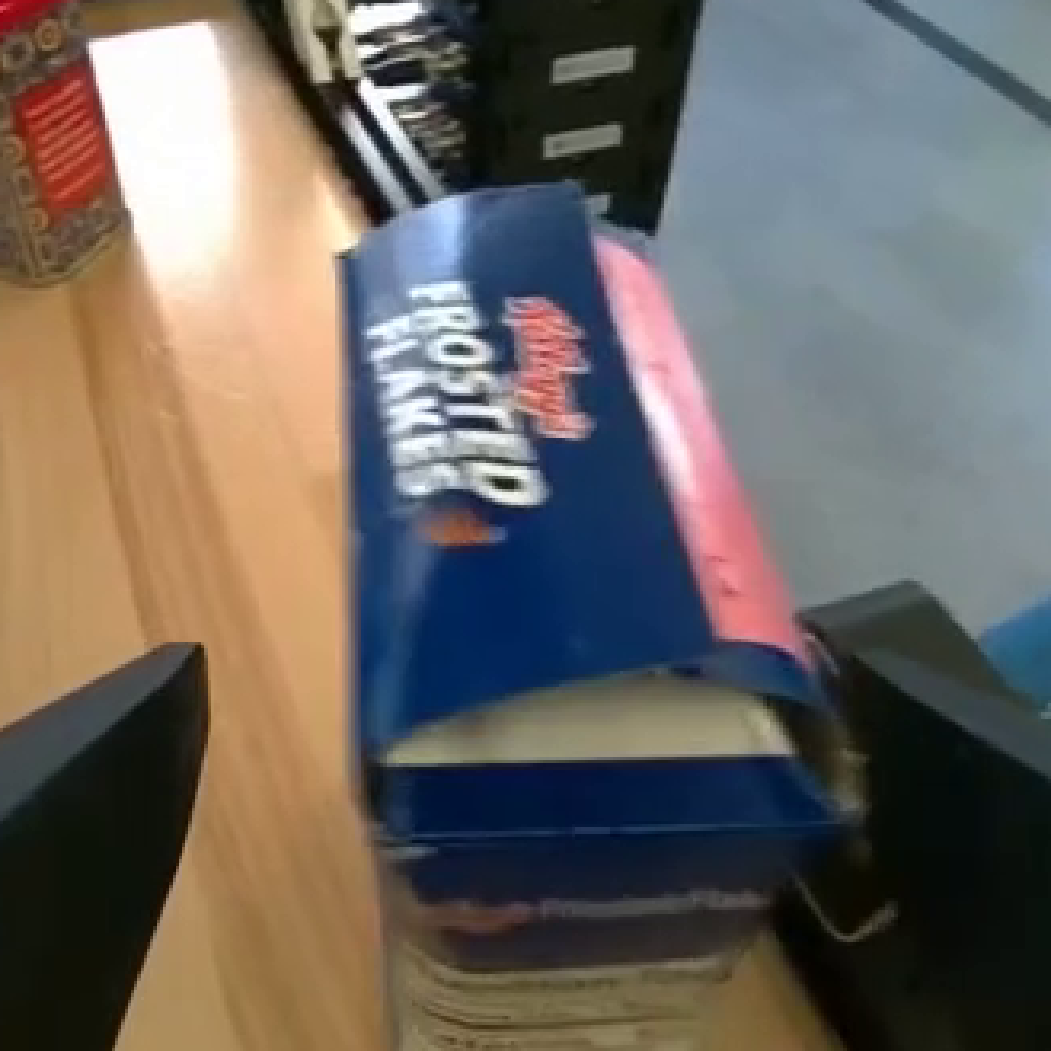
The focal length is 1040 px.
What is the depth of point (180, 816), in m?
0.099
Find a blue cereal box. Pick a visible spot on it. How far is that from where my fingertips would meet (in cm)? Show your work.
Where the fingertips would meet: pixel (517, 693), depth ≈ 11.0 cm
Blue cereal box: pixel (598, 806), depth ≈ 7.6 cm
Forward = object depth - fingertip depth = 7.6 - 11.0 = -3.4 cm
Right of the fingertips ≈ 0.3 cm
Down from the fingertips ≈ 0.2 cm
Distance = sqrt(forward^2 + right^2 + down^2) = sqrt((-3.4)^2 + 0.3^2 + 0.2^2) = 3.4 cm
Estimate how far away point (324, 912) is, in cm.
19.3
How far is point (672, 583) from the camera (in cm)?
8.1
